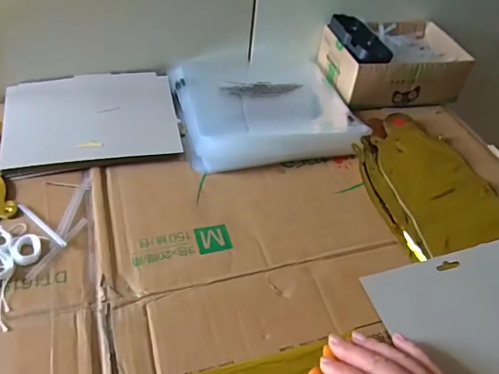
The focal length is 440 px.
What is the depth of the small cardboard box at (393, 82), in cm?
65.7
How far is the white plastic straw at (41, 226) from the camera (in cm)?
43.5
